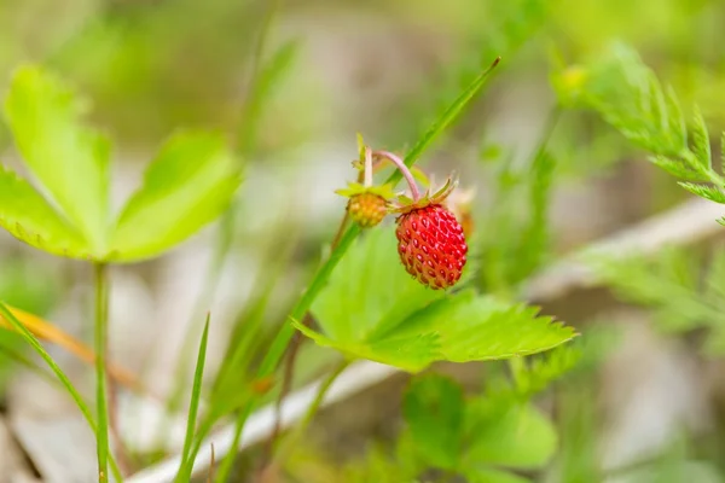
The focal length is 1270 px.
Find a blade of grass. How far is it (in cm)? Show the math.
Location: (340, 252)
Endpoints: (220, 481), (499, 57)
Apparent span = √((499 - 220)² + (481 - 57)²) = 508 px
Real span ≈ 7.4 cm
Distance from the camera = focal length × real span / apparent span = 1270 × 7.4 / 508 = 18.5 cm
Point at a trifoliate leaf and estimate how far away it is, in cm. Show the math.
Location: (418, 316)
Endpoints: (319, 297), (566, 341)
Apparent span = √((566 - 319)² + (341 - 297)²) = 251 px
Real span ≈ 3.9 cm
Distance from the camera = focal length × real span / apparent span = 1270 × 3.9 / 251 = 19.7 cm
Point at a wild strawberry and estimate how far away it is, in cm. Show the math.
Location: (430, 238)
Endpoints: (406, 176), (441, 287)
Apparent span = √((441 - 406)² + (287 - 176)²) = 116 px
Real span ≈ 1.7 cm
Distance from the camera = focal length × real span / apparent span = 1270 × 1.7 / 116 = 18.6 cm
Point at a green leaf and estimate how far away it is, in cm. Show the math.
Location: (483, 327)
Endpoints: (384, 335), (573, 335)
Apparent span = 573 - 384 = 189 px
Real span ≈ 2.8 cm
Distance from the camera = focal length × real span / apparent span = 1270 × 2.8 / 189 = 18.8 cm
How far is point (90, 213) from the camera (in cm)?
21.9
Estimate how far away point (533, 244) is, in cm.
25.2
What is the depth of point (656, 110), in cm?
21.3
